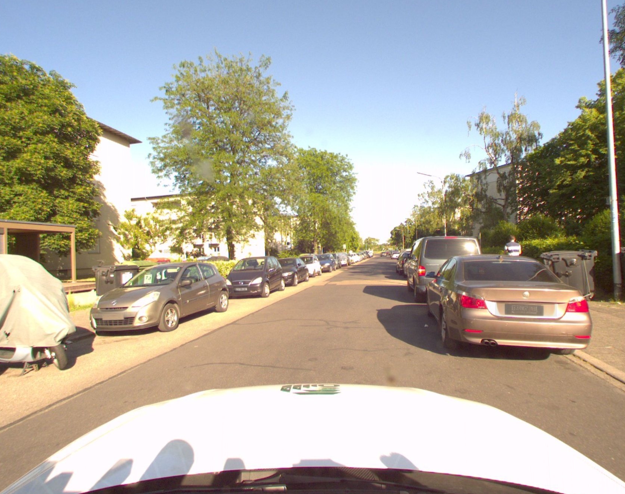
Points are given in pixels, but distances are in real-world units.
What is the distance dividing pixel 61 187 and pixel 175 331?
18.9 m

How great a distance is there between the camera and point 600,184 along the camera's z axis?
120 feet

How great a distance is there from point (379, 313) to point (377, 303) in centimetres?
169

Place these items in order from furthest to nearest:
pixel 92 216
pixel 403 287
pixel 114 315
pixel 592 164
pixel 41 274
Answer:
pixel 592 164
pixel 92 216
pixel 403 287
pixel 114 315
pixel 41 274

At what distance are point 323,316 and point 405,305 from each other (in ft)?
9.35

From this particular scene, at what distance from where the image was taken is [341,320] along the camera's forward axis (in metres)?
8.03

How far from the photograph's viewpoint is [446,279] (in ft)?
20.6

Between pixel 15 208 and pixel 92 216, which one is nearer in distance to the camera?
pixel 15 208

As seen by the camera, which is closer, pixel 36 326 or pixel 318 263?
pixel 36 326

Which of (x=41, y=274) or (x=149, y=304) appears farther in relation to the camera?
(x=149, y=304)

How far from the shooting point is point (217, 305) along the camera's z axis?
10.1 meters

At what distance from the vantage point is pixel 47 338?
5.04 meters

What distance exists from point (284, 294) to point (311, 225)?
6076 centimetres

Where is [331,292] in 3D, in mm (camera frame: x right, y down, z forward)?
(707, 1727, 13919)

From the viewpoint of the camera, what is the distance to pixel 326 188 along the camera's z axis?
66.3 metres

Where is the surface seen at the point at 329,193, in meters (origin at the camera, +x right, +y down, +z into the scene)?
(3.13, -10.10, 69.79)

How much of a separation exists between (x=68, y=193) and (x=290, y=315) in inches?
776

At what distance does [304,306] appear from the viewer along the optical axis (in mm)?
10329

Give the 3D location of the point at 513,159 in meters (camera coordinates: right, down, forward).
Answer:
(17.10, -7.38, 31.30)

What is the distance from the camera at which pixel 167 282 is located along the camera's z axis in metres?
8.30

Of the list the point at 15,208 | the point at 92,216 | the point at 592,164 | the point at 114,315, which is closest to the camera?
the point at 114,315

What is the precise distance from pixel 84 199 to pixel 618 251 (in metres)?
25.9

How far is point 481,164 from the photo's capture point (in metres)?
32.8
